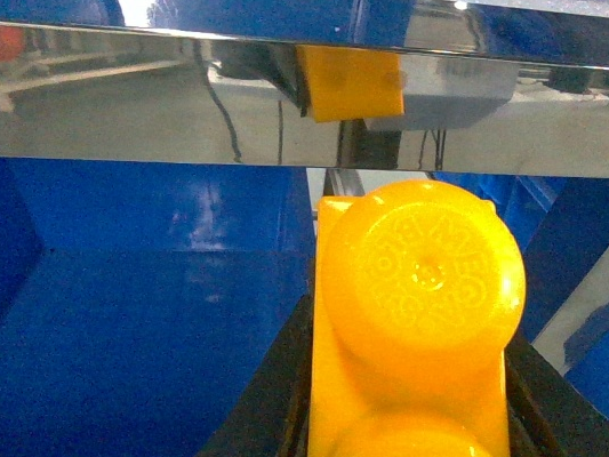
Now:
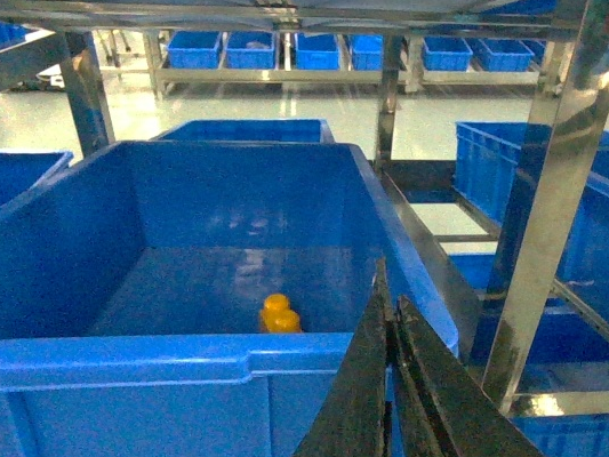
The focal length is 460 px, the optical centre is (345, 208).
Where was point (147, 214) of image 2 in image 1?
[36, 214]
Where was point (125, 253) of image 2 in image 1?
[3, 273]
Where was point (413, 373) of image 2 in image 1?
on the gripper
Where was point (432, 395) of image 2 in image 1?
on the gripper
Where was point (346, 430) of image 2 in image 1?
on the gripper
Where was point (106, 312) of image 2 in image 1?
out of view
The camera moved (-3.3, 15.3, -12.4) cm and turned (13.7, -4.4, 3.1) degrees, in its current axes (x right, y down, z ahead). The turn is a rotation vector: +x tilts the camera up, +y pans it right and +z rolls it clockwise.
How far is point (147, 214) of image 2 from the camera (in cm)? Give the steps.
Match in image 1: (36, 214)
Lens distortion: small
Without the rotation = (36, 214) rotated by (-13.7, 4.4, -3.1) degrees = (79, 339)
Parallax in y = 339 − 214 = 125 px
Pixels from centre = 339 − 208 = 131 px
Depth = (focal length × move down − pixels from centre × move ahead) / parallax = (460 × 15.3 − 131 × (-12.4)) / 125 = (7038 − (-1624.4)) / 125 = 8662.4 / 125 = 69.3 cm
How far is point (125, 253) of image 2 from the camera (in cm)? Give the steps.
Match in image 1: (3, 273)
Lens distortion: small
Without the rotation = (3, 273) rotated by (-13.7, 4.4, -3.1) degrees = (41, 403)
Parallax in y = 403 − 253 = 150 px
Pixels from centre = 403 − 208 = 195 px
Depth = (focal length × move down − pixels from centre × move ahead) / parallax = (460 × 15.3 − 195 × (-12.4)) / 150 = (7038 − (-2418)) / 150 = 9456 / 150 = 63.0 cm
